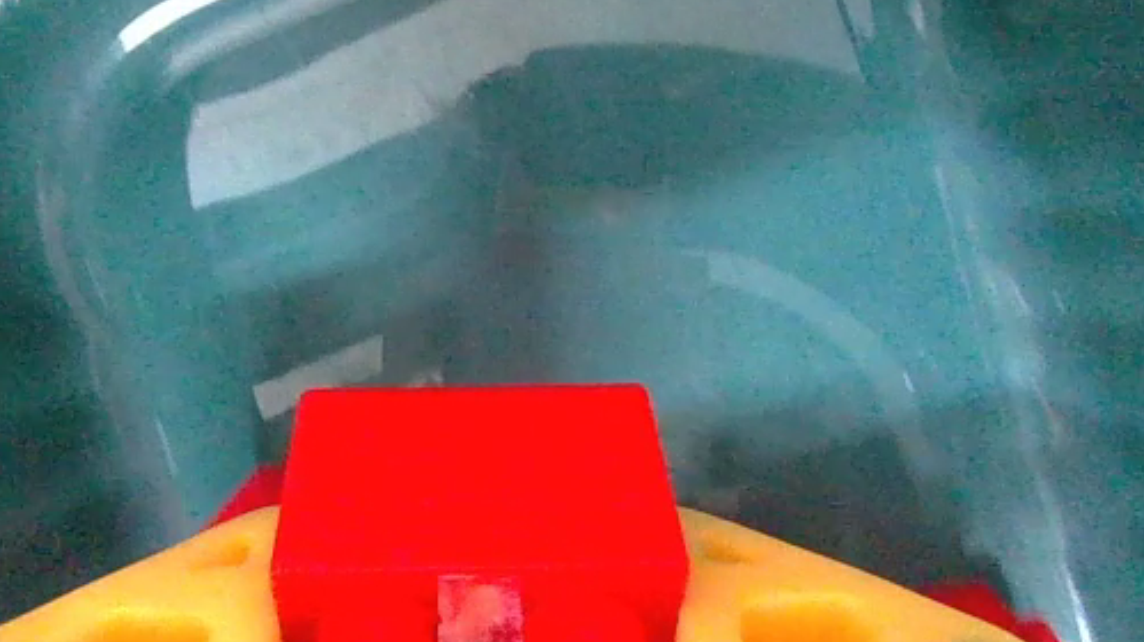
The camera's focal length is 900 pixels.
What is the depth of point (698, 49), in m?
0.13
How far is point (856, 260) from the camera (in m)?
0.13
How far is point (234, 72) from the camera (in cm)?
13.2
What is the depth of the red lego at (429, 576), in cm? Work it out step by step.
Actual size ≈ 2.8 cm
Endpoints: (273, 576), (686, 576)
Size in pixels = 686 - 273 = 413 px
Depth = focal length · actual size / size in pixels = 900 · 2.8 / 413 = 6.1 cm
